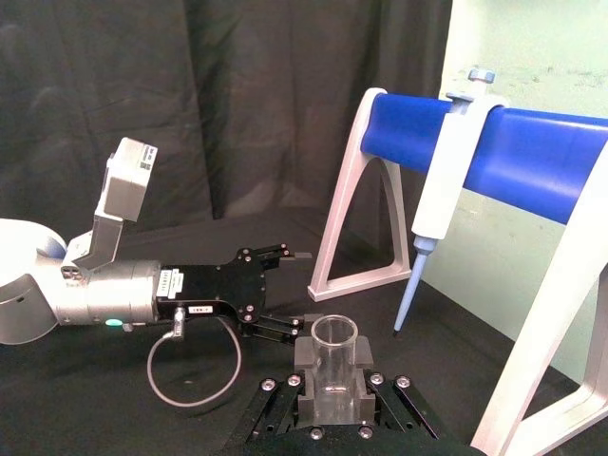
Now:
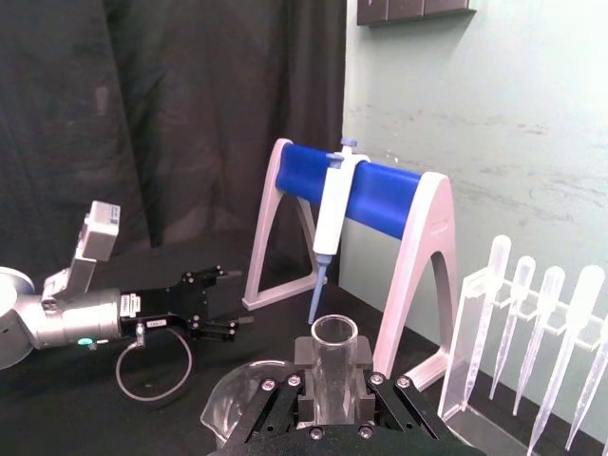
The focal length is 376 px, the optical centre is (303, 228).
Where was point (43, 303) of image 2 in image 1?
[62, 270]
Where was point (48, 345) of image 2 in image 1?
[71, 322]
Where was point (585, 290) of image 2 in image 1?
out of view
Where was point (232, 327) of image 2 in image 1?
[295, 325]
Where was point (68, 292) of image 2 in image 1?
[92, 258]
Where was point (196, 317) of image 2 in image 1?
[249, 307]
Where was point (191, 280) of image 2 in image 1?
[248, 259]
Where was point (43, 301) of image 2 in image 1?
[62, 267]
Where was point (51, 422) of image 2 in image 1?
[76, 410]
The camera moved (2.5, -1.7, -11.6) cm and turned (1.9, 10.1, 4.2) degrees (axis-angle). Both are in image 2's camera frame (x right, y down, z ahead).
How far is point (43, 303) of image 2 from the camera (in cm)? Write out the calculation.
In image 1: (62, 270)
Lens distortion: small
Corrected for the turn = (62, 270) rotated by (-1.9, -10.1, -4.2) degrees = (-41, 313)
Shift in x = -41 - 43 = -84 px
Pixels from centre = -41 - 303 = -344 px
Depth = (focal length * move right - pixels from centre * move ahead) / shift = (376 * 2.5 - (-344) * (-11.6)) / (-84) = (940 - 3990.4) / (-84) = -3050.4 / (-84) = 36.3 cm
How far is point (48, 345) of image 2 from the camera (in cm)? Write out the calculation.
In image 1: (71, 322)
Lens distortion: small
Corrected for the turn = (71, 322) rotated by (-1.9, -10.1, -4.2) degrees = (-26, 372)
Shift in x = -26 - 48 = -74 px
Pixels from centre = -26 - 303 = -329 px
Depth = (focal length * move right - pixels from centre * move ahead) / shift = (376 * 2.5 - (-329) * (-11.6)) / (-74) = (940 - 3816.4) / (-74) = -2876.4 / (-74) = 38.9 cm
